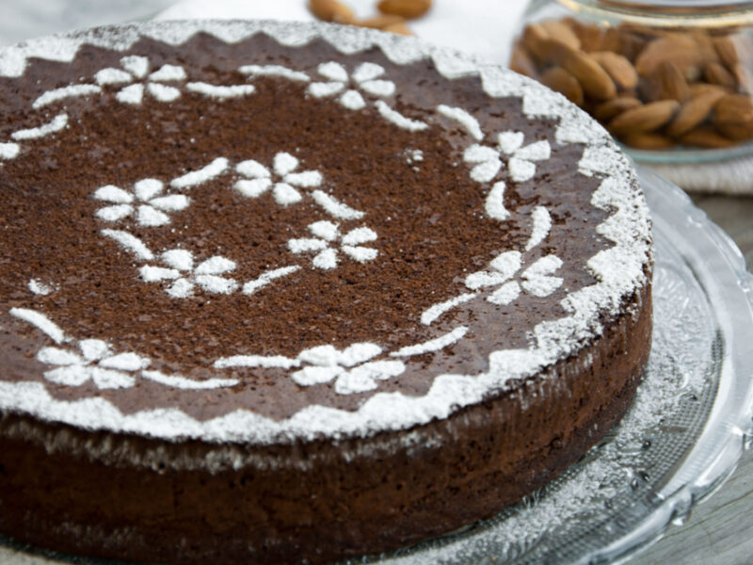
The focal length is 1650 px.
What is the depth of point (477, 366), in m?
0.344
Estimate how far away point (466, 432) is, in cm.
33.5
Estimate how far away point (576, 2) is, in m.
0.495
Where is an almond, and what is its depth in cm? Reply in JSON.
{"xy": [677, 54], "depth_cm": 47.6}
